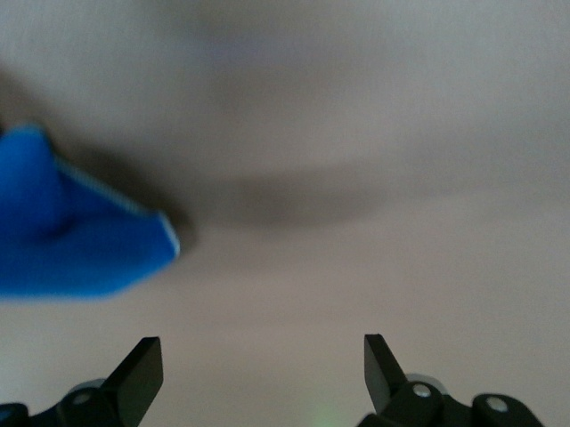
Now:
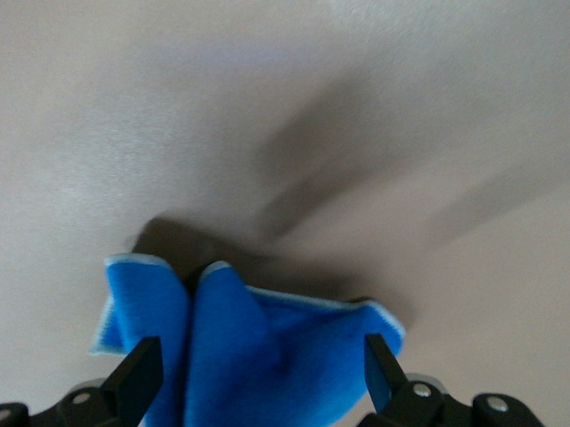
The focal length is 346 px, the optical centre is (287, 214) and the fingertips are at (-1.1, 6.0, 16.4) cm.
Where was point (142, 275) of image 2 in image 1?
out of view
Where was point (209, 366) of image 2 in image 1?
out of view
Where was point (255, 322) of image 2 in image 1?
[43, 189]
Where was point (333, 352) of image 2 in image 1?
[104, 237]
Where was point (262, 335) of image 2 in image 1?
[44, 201]
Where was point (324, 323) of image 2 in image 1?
[111, 216]
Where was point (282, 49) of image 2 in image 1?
out of view
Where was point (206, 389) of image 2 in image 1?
out of view
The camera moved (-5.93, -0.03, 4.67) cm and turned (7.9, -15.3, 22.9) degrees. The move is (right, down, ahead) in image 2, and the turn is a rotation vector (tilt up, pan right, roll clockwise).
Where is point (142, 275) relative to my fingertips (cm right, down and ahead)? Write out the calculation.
Match in image 1: out of view, so can't triangulate
Depth ≈ 18.0 cm
Right of the camera = (x - centre x) * depth / focal length = (142 - 287) * 18.0 / 346 = -7.5 cm
Down from the camera = (y - centre y) * depth / focal length = (275 - 214) * 18.0 / 346 = 3.2 cm
From the fingertips = (right, down, depth) - fingertips = (-7.5, 3.2, 18.0) - (-1.1, 6.0, 16.4) = (-6.4, -2.8, 1.6) cm
Is that point where the fingertips would close? no
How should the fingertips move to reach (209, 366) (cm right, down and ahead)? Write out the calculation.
Match in image 1: out of view, so can't triangulate
Depth ≈ 17.2 cm
Right of the camera = (x - centre x) * depth / focal length = (209 - 287) * 17.2 / 346 = -3.9 cm
Down from the camera = (y - centre y) * depth / focal length = (366 - 214) * 17.2 / 346 = 7.6 cm
From the fingertips = (right, down, depth) - fingertips = (-3.9, 7.6, 17.2) - (-1.1, 6.0, 16.4) = (-2.8, 1.6, 0.8) cm
Is that point where the fingertips would close? maybe
